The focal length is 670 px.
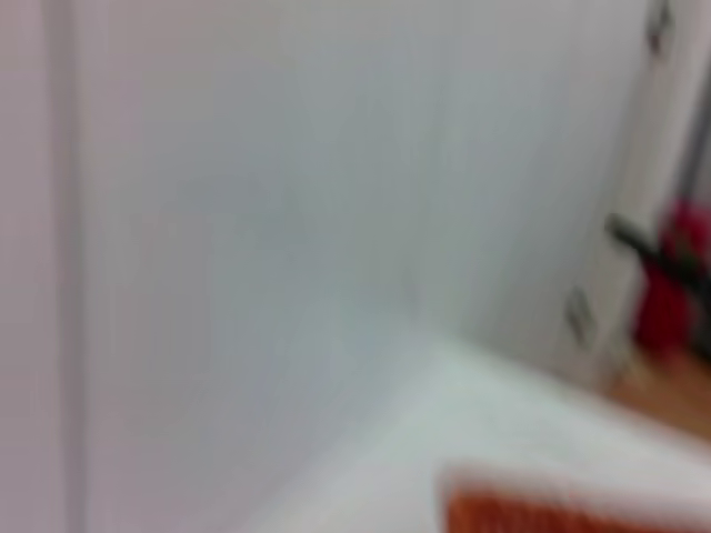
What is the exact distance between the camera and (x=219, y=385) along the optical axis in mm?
509

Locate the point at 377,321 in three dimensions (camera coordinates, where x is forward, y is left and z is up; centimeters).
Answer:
(68.4, -2.9, -5.3)

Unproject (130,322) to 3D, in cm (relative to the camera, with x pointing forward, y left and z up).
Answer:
(40.0, 12.8, -3.1)

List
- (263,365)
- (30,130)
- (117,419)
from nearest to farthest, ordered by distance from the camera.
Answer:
(30,130) → (117,419) → (263,365)

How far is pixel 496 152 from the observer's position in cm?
78.6

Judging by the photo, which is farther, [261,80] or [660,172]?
[660,172]

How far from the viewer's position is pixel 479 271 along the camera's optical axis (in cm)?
86.2

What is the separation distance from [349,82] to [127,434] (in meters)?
0.297

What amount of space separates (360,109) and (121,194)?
230 millimetres

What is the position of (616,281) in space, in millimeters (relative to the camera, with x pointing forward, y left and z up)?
(1340, -526, -24)

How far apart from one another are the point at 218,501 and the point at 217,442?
5.2 cm

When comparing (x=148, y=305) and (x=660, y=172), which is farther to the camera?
(x=660, y=172)

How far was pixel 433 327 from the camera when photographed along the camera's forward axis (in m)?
0.798

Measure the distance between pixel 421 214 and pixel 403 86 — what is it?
0.502 feet

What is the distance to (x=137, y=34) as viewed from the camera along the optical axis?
34.9 centimetres

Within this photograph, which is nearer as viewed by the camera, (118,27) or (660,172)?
(118,27)

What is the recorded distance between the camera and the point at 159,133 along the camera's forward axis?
14.95 inches

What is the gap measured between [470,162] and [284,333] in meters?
0.309

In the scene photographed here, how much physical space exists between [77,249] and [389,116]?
306 mm

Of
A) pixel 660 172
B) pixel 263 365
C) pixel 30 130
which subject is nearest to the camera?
pixel 30 130

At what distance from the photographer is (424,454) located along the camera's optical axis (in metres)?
0.673

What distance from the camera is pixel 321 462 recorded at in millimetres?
623

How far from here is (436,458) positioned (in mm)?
672
